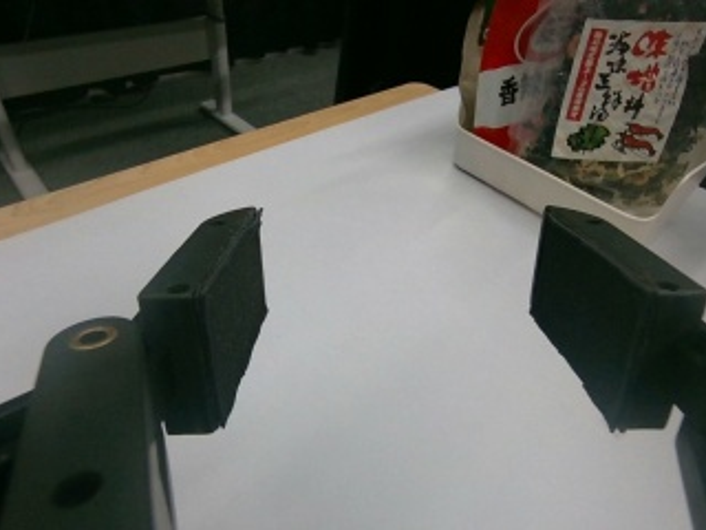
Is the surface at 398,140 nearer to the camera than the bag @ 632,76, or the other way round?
The bag @ 632,76 is nearer the lens.
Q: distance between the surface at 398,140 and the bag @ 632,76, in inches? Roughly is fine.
Just about 10 inches.
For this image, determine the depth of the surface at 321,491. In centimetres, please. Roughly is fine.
26 centimetres.
